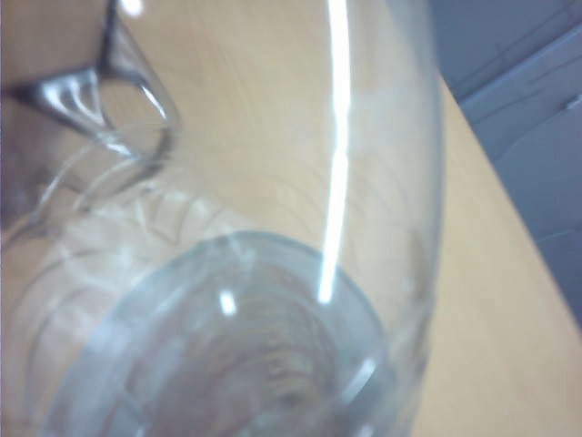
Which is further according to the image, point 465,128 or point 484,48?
point 484,48

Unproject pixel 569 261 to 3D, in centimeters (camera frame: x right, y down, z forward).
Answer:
(96.2, 15.6, 146.1)

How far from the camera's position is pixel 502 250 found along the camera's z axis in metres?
0.44

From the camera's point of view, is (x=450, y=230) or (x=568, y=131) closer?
(x=450, y=230)

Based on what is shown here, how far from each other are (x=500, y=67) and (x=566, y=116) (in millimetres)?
279

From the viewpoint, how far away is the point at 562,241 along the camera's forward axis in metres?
1.46

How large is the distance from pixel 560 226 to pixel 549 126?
1.150ft

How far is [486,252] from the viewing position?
41.5cm

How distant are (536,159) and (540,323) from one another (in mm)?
1230

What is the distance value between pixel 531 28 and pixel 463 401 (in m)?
1.47

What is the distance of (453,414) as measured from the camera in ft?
0.96

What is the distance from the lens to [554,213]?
4.801 feet

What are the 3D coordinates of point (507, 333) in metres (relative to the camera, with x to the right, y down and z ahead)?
(0.195, 0.107, 0.383)

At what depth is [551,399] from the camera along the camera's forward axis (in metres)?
0.39

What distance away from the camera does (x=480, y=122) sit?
5.112ft

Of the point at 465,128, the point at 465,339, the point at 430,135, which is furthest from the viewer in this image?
the point at 465,128

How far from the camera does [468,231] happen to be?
1.343 ft

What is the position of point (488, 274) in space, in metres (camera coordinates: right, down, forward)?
(0.186, 0.055, 0.401)

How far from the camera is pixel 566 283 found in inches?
58.32

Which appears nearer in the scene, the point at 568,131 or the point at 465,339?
the point at 465,339

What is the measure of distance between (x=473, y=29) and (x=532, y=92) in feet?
1.01

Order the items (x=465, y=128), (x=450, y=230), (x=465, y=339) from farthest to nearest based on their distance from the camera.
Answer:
(x=465, y=128) > (x=450, y=230) > (x=465, y=339)

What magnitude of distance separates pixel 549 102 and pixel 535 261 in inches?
46.01
